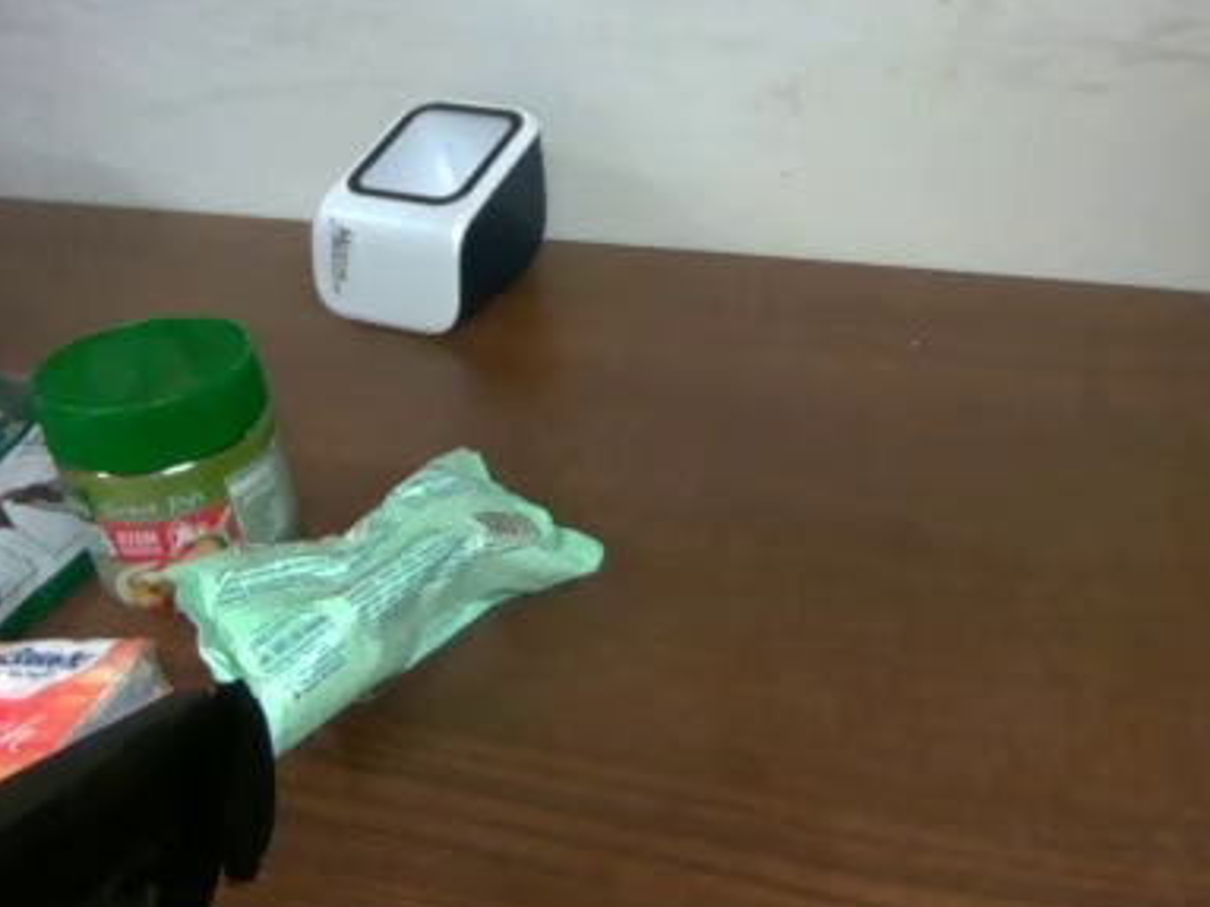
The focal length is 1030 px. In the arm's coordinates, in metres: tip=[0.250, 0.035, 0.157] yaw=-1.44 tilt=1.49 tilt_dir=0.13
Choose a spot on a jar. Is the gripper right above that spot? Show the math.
Jar: pixel (146, 393)
Going straight down, the gripper lands: below the picture
Error right in the picture ≈ -0.186 m
Error up in the picture ≈ 0.206 m
Picture right, in the arm's axes = (cos(yaw), sin(yaw)) = (cos(-1.44), sin(-1.44)) = (0.130, -0.991)
Picture up, in the arm's axes = (-sin(yaw), cos(yaw)) = (0.991, 0.130)
Move = error right × picture right + error up × picture up = -0.186 × (0.130, -0.991) + 0.206 × (0.991, 0.130) = (0.180, 0.211) m
New position = tip + move = (0.250, 0.035) + (0.180, 0.211) = (0.430, 0.246) m
Distance to move = √(0.180² + 0.211²) = 0.277 m
Lined up (within 0.02 m)? 0.277 ≥ 0.02, so no
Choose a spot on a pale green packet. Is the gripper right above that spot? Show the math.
Pale green packet: pixel (317, 614)
Going straight down, the gripper lands: below the picture
Error right in the picture ≈ -0.124 m
Error up in the picture ≈ 0.157 m
Picture right, in the arm's axes = (cos(yaw), sin(yaw)) = (cos(-1.44), sin(-1.44)) = (0.130, -0.991)
Picture up, in the arm's axes = (-sin(yaw), cos(yaw)) = (0.991, 0.130)
Move = error right × picture right + error up × picture up = -0.124 × (0.130, -0.991) + 0.157 × (0.991, 0.130) = (0.139, 0.143) m
New position = tip + move = (0.250, 0.035) + (0.139, 0.143) = (0.389, 0.178) m
Distance to move = √(0.139² + 0.143²) = 0.199 m
Lined up (within 0.02 m)? 0.199 ≥ 0.02, so no
